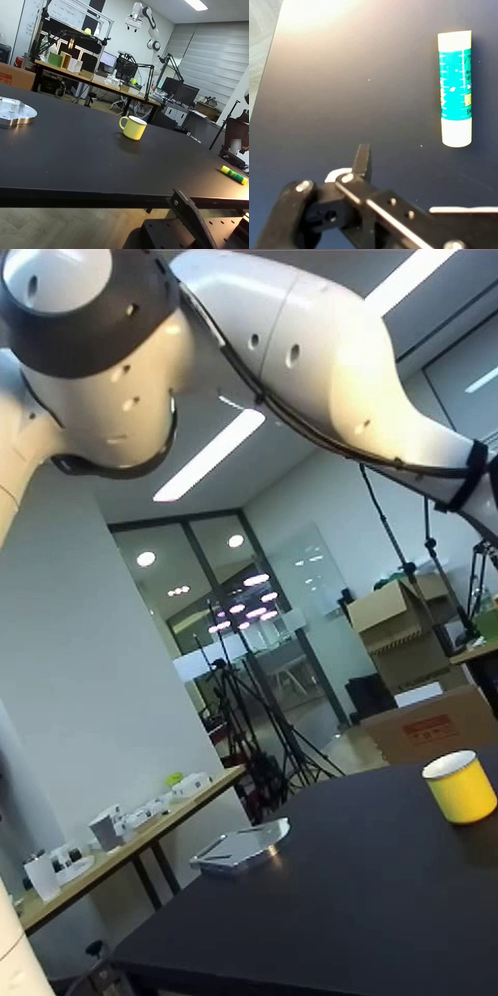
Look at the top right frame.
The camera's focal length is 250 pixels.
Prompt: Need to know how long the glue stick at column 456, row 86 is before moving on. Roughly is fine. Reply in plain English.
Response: 0.12 meters end to end.

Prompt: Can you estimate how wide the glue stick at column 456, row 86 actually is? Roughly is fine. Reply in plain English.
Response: 0.03 meters or so.

